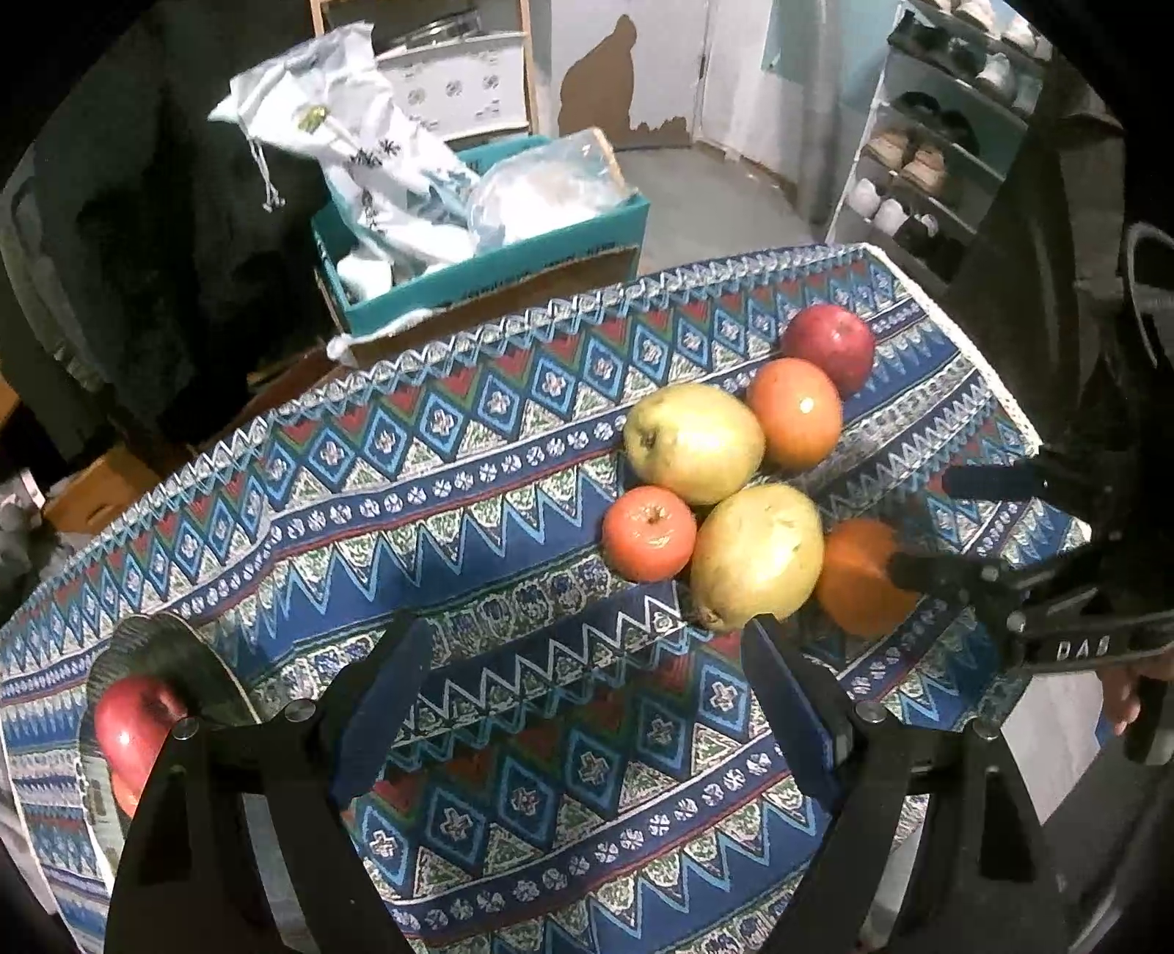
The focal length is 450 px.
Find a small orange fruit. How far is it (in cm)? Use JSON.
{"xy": [650, 528], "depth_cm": 20.2}
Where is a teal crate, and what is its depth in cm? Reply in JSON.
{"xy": [458, 282], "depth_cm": 37.8}
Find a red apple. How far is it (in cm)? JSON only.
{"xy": [825, 336], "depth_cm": 25.4}
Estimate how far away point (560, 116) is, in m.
1.129
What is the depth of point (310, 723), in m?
0.066
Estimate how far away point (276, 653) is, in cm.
18.3
